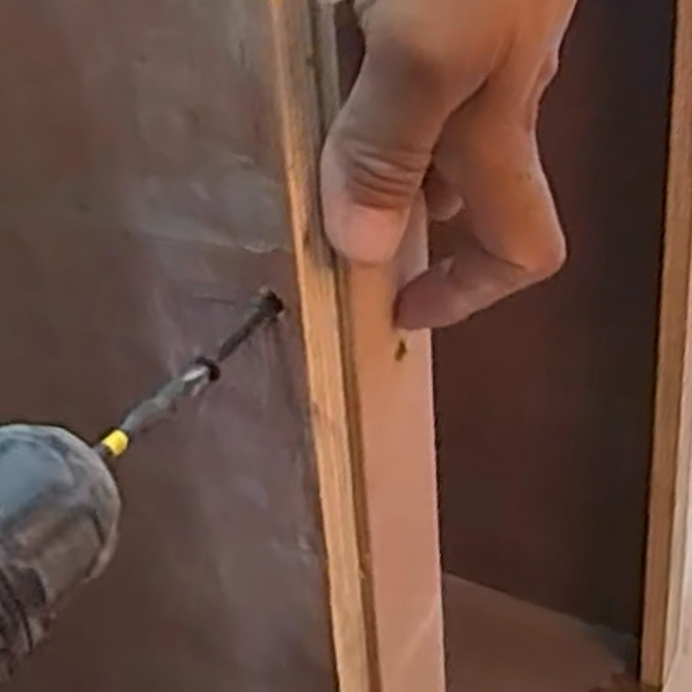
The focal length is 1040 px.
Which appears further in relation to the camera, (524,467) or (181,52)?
(524,467)

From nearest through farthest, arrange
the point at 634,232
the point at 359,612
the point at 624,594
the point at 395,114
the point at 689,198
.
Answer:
the point at 395,114 → the point at 359,612 → the point at 689,198 → the point at 634,232 → the point at 624,594

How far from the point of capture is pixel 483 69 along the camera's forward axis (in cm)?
23.1

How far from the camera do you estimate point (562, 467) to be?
3.013ft

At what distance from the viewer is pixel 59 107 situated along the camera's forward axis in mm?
286

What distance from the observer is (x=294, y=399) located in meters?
0.293

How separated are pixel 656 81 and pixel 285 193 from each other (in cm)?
55.3

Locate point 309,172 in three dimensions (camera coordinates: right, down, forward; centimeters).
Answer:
(-0.9, -4.5, 26.5)

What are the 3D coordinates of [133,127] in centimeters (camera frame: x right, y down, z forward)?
(-5.7, -5.8, 27.6)

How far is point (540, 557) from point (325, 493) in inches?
27.31

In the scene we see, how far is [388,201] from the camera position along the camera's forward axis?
0.265 meters

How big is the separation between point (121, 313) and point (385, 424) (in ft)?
0.285

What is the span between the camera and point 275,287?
0.911ft

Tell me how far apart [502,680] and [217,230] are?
0.731m

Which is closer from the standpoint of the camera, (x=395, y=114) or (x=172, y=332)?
(x=395, y=114)

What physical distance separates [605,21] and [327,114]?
0.528 m

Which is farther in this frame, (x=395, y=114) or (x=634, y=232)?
(x=634, y=232)

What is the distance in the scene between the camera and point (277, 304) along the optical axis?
0.280 m

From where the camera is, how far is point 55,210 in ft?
1.000

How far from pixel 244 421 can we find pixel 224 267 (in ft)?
0.164

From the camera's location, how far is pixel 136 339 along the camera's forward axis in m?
0.306

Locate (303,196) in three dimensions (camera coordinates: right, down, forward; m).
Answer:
(-0.011, -0.039, 0.267)

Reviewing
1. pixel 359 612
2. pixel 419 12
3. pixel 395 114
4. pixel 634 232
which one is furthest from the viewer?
pixel 634 232
